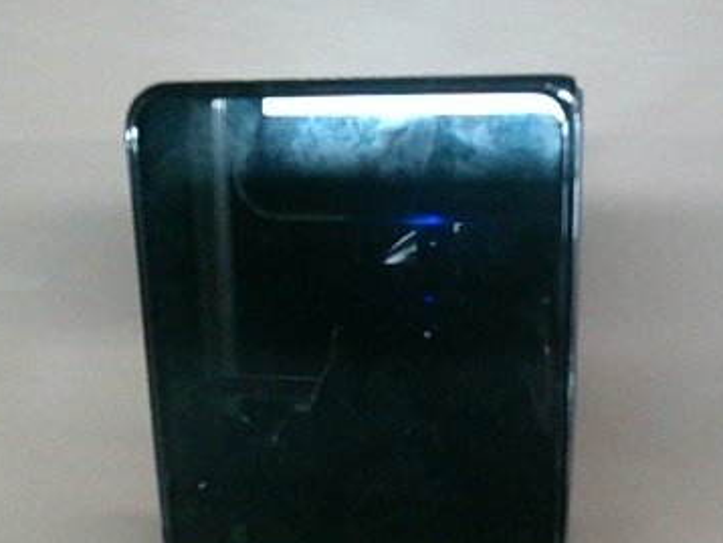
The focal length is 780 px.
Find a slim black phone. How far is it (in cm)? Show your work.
Pixel: (358, 243)
Edges: (156, 450), (568, 450)
Size in pixels = 568 - 156 = 412 px
Real size: about 7.1 cm
Distance = focal length * real size / size in pixels = 780 * 7.1 / 412 = 13.4 cm
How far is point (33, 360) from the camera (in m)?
0.20
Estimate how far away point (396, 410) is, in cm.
13.2
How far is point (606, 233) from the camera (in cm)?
18.8
